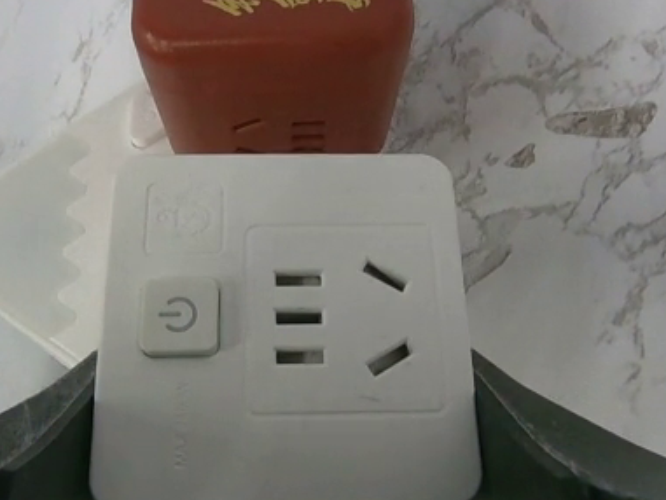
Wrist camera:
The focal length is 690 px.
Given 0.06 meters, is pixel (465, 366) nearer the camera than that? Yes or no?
no
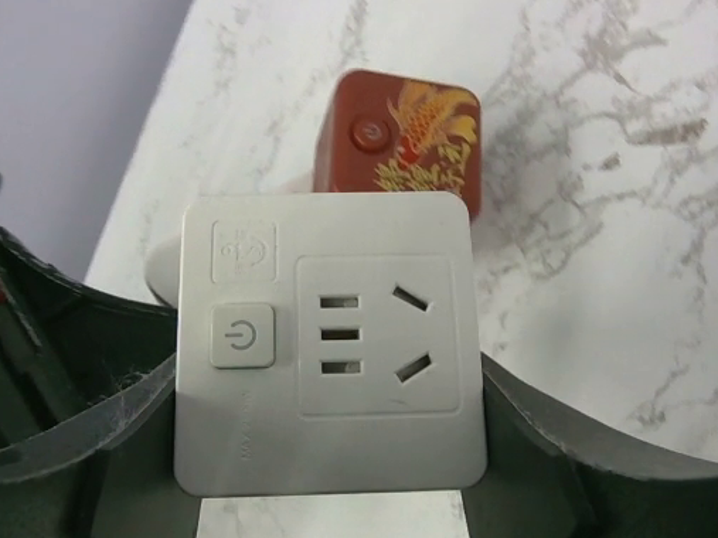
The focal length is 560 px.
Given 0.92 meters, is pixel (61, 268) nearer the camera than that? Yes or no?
yes
